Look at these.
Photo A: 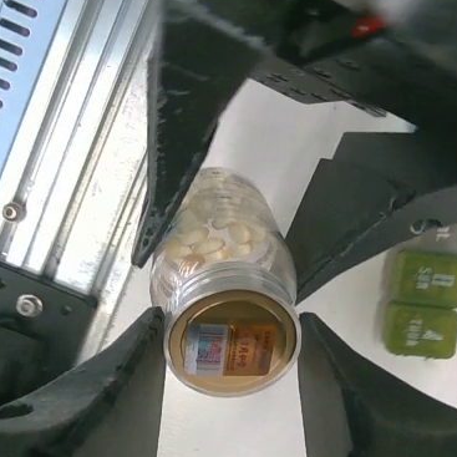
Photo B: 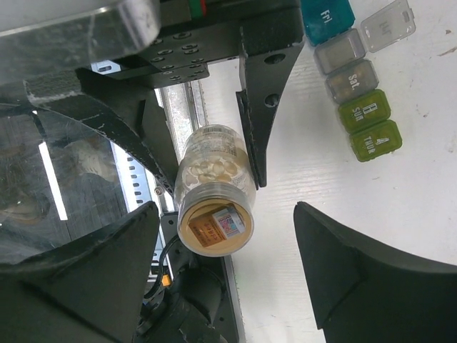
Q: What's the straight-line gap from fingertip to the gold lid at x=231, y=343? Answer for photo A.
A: 0.5 inches.
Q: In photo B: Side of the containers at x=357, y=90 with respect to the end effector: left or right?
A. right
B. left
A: A.
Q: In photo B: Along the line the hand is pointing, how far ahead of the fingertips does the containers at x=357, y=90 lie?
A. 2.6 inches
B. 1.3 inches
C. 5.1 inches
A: C.
